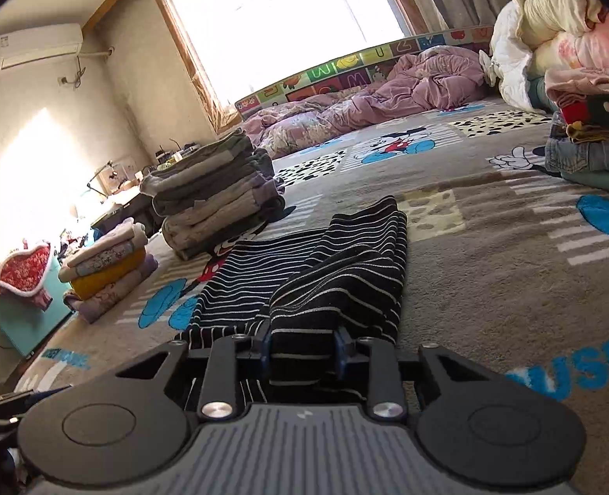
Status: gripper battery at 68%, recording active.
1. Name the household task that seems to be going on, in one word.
Folding
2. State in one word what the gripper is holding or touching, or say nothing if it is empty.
Garment
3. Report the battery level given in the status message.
68%
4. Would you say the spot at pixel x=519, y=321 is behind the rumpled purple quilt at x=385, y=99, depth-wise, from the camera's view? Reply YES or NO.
NO
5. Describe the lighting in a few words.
Bright, overexposed window; dimmer foreground
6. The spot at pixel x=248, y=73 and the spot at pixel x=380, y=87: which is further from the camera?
spot at pixel x=248, y=73
